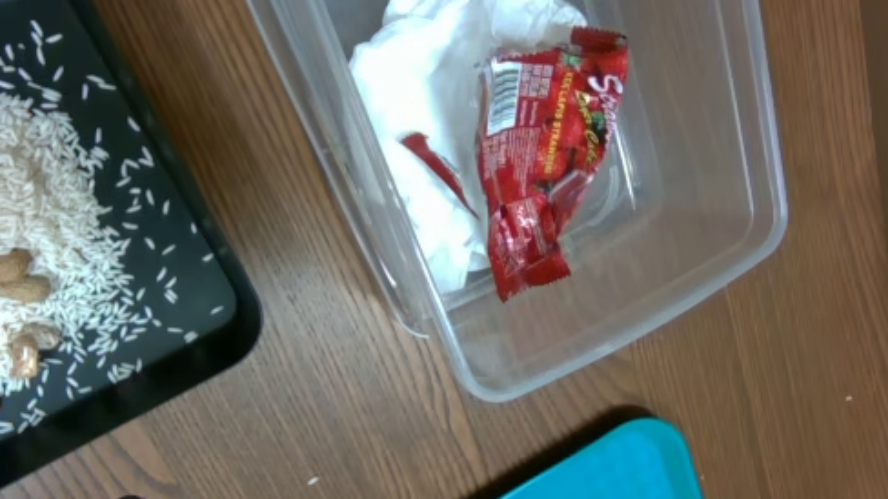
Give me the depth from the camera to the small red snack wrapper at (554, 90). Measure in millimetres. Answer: I'd estimate 267 millimetres.
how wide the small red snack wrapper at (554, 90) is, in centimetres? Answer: 6.0 centimetres or so.
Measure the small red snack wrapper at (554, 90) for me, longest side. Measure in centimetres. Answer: I'd put the small red snack wrapper at (554, 90) at 11.2 centimetres.
